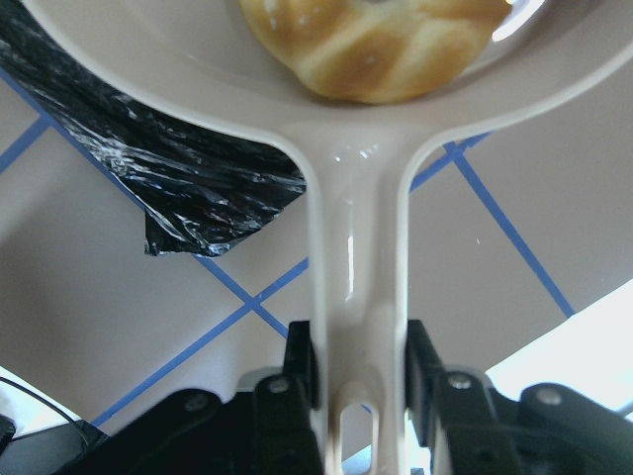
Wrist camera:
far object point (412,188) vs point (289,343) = Point (412,188).
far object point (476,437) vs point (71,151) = Point (71,151).
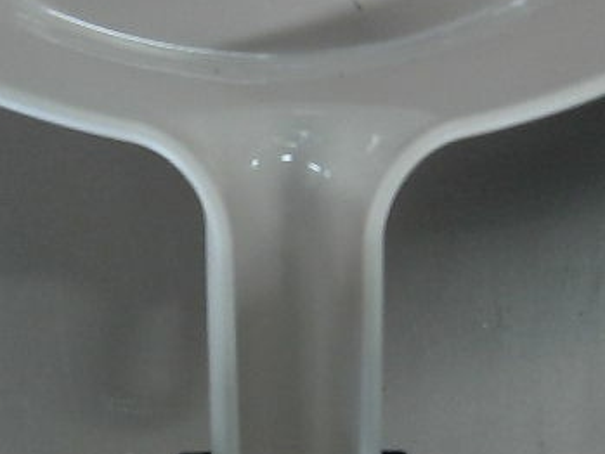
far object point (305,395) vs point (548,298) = Point (548,298).
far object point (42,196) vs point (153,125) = Point (42,196).
